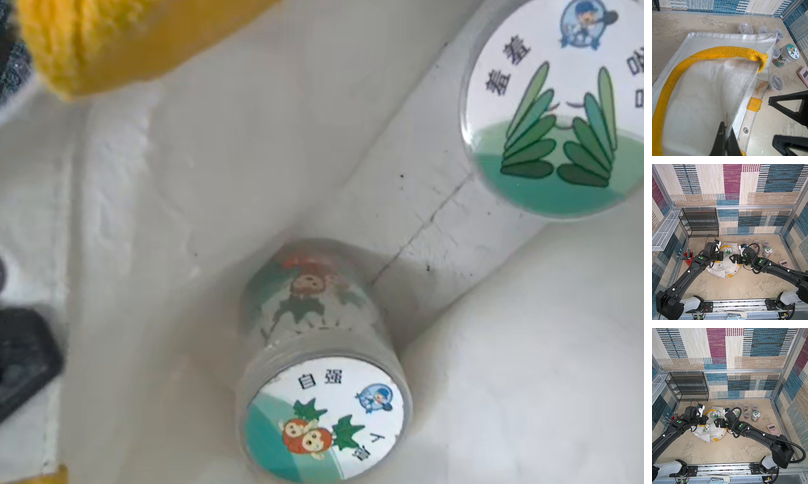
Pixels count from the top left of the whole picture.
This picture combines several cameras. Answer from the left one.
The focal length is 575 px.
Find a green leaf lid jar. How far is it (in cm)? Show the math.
Position in the image: (572, 97)
Edge pixels: (496, 20), (642, 183)
Span in pixels = sqrt((642 - 496)^2 + (183 - 20)^2) = 219 px
Actual span: about 7.7 cm
Distance = focal length * actual span / span in pixels = 575 * 7.7 / 219 = 20.2 cm
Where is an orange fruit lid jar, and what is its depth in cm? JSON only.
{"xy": [324, 417], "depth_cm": 26.8}
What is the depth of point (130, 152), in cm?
13.3
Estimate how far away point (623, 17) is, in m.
0.193
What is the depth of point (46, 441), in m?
0.145
